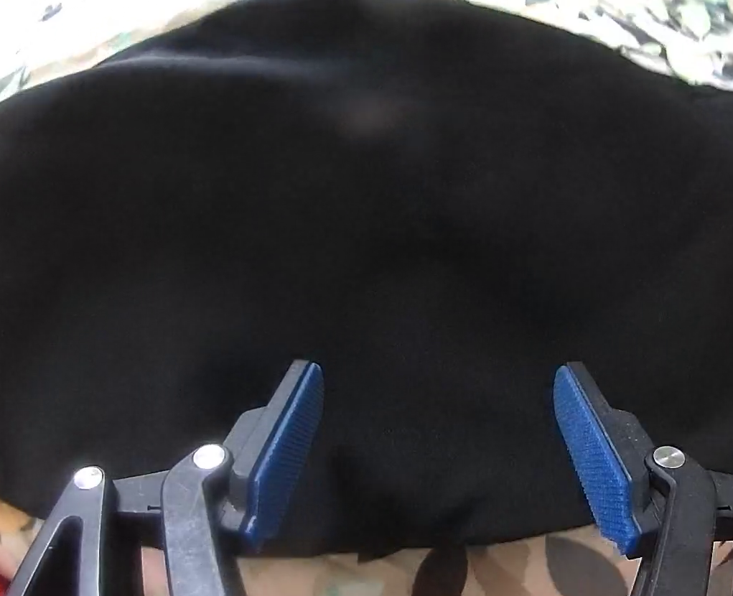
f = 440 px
What depth does the camera see the surface at (660, 103) at? 0.149 m
Could you estimate how far the surface at (143, 418) is from the camera? 0.132 m
How far apart are the surface at (237, 298) and the surface at (217, 370) in real space, point to point? 0.024 m
the depth at the surface at (237, 298)? 0.141 m
Estimate the true distance between the surface at (455, 304) and the surface at (143, 418). 0.112 m
Camera distance of the surface at (455, 304)? 0.142 m
Work out how far the surface at (581, 147) is from the surface at (660, 103). 0.053 m
